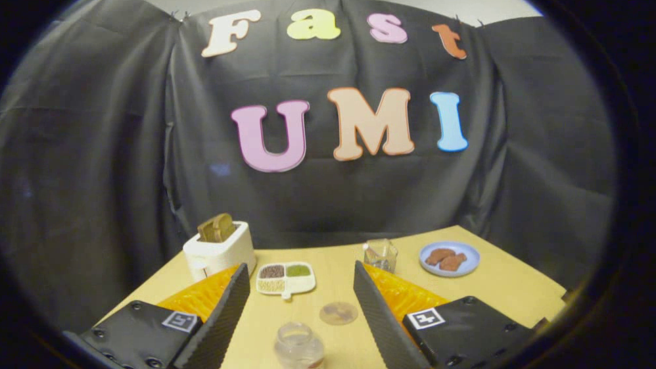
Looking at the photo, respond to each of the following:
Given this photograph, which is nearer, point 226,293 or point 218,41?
point 226,293

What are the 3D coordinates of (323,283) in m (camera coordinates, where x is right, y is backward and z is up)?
(-0.006, -0.497, -0.290)

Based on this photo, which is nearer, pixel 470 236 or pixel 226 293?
pixel 226 293

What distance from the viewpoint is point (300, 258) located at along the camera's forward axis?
623mm

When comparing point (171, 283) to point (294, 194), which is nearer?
point (171, 283)

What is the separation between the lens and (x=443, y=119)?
839 millimetres

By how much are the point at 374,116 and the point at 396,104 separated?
0.118 m

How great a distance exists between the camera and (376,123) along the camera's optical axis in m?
0.796

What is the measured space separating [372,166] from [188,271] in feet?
2.516

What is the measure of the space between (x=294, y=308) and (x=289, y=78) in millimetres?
849

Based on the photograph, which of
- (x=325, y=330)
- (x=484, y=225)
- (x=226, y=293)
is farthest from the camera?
(x=484, y=225)

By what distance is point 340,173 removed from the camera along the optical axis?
816mm

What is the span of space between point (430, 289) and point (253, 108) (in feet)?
2.885

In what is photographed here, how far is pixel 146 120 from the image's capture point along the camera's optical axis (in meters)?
0.616

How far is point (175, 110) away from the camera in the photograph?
687 millimetres

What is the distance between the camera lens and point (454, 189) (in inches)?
34.51

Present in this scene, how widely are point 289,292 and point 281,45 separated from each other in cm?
98.5

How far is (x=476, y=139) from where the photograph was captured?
0.874 m

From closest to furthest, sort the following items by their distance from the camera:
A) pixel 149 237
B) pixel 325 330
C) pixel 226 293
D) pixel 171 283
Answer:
pixel 226 293 < pixel 325 330 < pixel 171 283 < pixel 149 237

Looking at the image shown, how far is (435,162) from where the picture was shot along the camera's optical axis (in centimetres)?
86.3

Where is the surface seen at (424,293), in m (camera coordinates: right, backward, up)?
(0.054, -0.095, -0.067)

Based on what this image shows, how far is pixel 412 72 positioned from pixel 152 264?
4.874 feet

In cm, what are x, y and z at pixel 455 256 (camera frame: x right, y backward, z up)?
(40.1, -55.1, -25.2)
